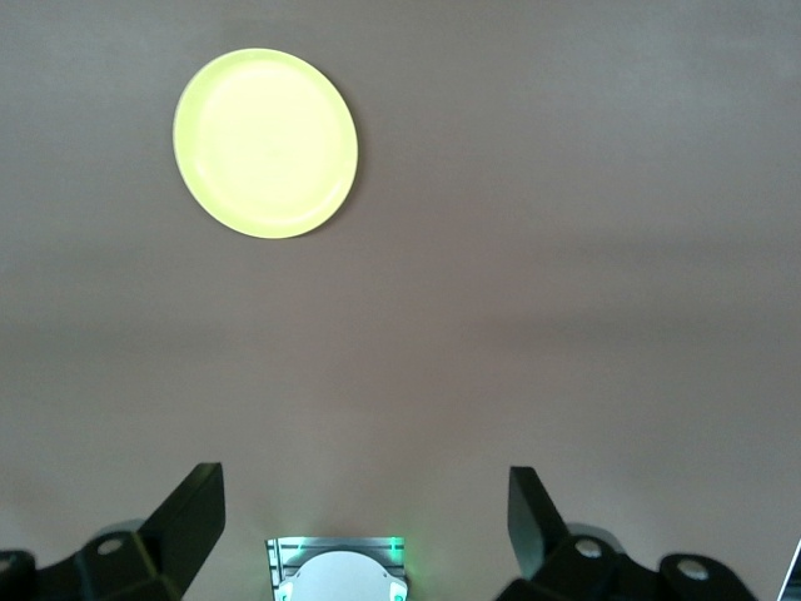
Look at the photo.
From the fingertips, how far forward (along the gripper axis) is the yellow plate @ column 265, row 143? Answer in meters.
0.367
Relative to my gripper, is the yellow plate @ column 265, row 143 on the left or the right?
left
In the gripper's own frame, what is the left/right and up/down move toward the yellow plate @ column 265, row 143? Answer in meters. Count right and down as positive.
-0.130, -0.185
